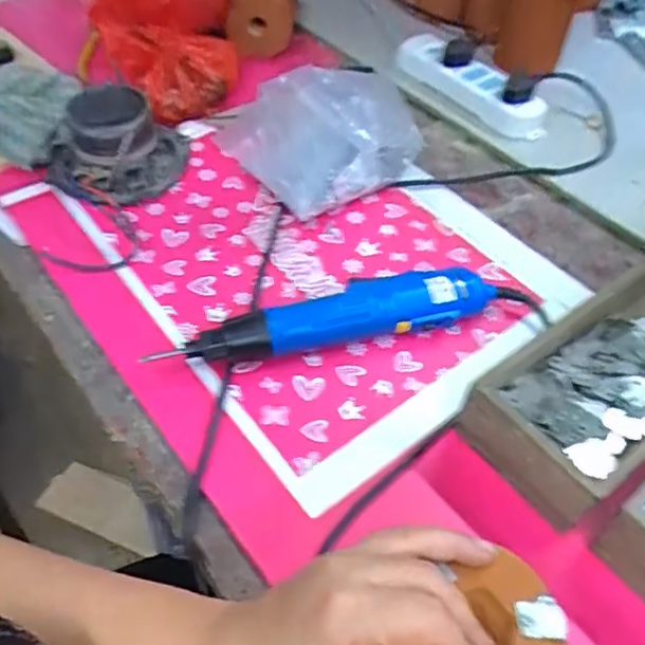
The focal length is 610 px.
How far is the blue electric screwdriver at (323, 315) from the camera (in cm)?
48.2
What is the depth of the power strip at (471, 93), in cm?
72.6
